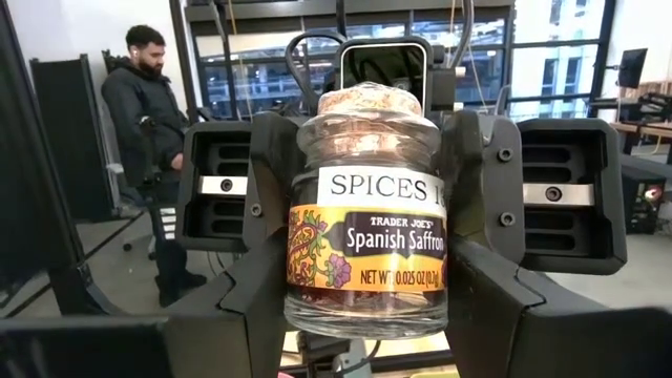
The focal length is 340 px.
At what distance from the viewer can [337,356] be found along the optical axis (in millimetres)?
566

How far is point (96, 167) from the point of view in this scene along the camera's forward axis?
352.1 centimetres

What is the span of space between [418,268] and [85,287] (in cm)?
57.2

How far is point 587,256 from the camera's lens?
0.13 metres

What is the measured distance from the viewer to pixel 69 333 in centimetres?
3.5

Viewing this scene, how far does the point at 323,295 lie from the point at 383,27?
4.86m

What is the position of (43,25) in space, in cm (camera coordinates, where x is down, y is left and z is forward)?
(-152.9, 277.8, 324.3)

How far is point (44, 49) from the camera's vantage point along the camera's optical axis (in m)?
3.28

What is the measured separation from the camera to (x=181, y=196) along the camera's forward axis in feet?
0.50

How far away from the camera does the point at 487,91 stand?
451.1 centimetres

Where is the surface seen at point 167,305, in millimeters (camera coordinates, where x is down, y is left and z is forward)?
(782, 1094, 2233)

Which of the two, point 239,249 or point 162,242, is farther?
point 162,242

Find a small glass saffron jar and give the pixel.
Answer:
(365,219)

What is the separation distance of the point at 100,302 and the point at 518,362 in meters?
0.60

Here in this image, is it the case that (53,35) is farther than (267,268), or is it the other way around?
(53,35)

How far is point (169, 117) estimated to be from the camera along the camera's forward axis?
5.987 ft

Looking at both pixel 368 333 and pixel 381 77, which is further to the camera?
pixel 381 77

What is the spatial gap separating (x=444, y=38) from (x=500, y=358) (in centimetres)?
494.3
